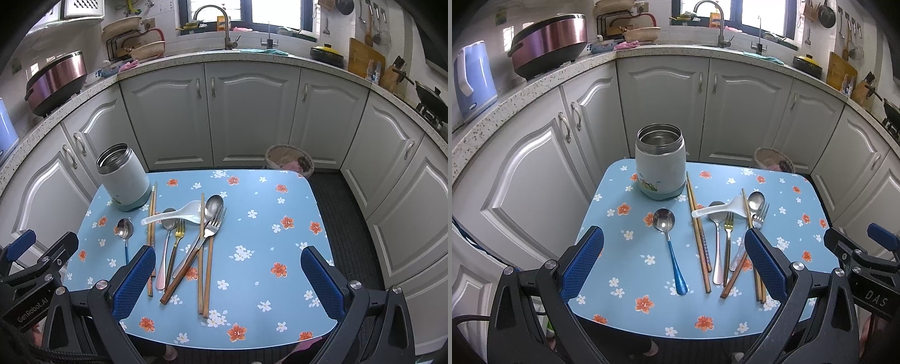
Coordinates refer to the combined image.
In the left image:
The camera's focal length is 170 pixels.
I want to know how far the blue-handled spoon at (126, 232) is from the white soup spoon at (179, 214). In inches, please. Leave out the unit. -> 4.8
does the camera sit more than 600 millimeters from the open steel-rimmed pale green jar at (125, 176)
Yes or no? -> no
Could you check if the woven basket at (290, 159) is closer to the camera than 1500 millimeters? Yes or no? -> yes
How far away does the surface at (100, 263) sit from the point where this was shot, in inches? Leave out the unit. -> 10.8
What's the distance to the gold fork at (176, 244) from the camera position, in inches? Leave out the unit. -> 12.0
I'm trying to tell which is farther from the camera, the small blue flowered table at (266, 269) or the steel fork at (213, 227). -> steel fork
